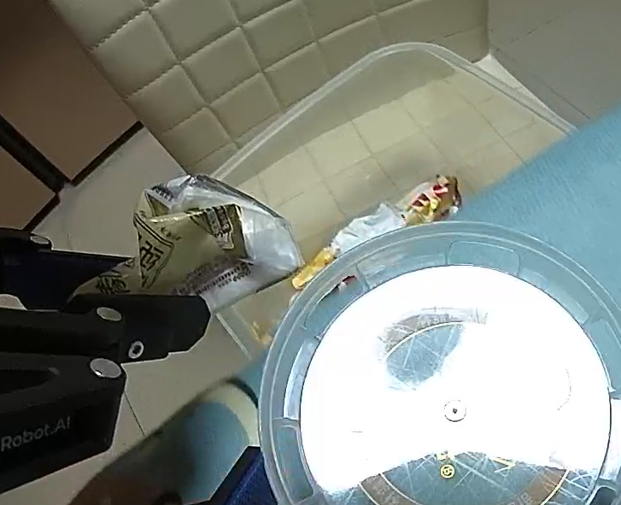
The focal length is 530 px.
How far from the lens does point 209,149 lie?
0.565 metres

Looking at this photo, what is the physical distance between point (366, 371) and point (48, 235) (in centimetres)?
156.2

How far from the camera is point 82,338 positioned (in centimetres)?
11.3

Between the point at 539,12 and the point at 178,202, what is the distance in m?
1.401

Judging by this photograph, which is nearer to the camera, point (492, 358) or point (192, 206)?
point (492, 358)

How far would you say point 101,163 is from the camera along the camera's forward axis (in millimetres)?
1493

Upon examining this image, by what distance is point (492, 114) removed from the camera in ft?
1.295

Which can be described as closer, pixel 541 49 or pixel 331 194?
pixel 331 194

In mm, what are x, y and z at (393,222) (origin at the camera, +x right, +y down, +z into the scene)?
(76, -28, 487)

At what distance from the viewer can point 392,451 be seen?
0.378 ft

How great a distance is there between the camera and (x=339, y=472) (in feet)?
0.377

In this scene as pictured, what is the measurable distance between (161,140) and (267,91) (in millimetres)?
121

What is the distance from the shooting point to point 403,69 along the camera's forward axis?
43.6 centimetres

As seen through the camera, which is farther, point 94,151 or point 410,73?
point 94,151

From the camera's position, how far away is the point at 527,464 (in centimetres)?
10.6

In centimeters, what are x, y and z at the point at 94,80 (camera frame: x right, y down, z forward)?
(-61.1, -47.0, 130.6)

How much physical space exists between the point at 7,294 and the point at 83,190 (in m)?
1.471

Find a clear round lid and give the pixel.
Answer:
[454,408]
